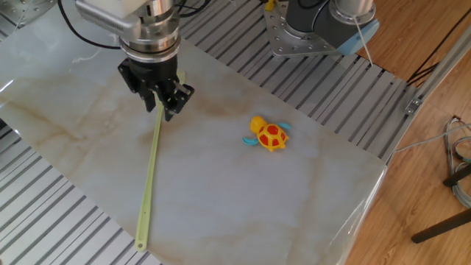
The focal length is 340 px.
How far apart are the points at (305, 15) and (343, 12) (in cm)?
13.4
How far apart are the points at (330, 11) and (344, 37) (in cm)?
7.3
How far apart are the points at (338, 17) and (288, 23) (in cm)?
19.8
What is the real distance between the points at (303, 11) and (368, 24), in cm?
17.9
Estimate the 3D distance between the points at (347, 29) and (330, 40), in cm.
7.0
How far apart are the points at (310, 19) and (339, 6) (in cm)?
11.1
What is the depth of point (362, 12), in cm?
80.5
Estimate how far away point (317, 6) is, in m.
0.898
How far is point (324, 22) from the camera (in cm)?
89.3
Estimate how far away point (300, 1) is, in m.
0.913
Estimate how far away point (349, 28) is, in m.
0.842
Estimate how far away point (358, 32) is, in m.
0.846
